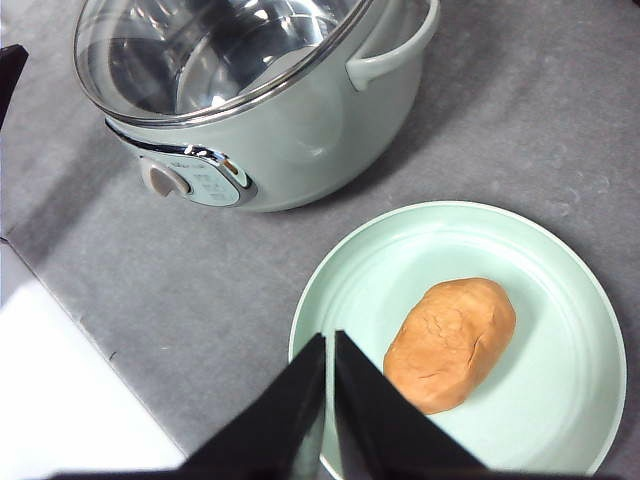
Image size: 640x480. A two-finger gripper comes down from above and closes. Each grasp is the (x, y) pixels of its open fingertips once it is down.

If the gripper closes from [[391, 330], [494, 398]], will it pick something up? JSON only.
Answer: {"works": true}

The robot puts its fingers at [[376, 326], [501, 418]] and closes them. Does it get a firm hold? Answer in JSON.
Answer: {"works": true}

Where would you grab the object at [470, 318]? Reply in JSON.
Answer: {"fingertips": [[403, 305], [511, 379]]}

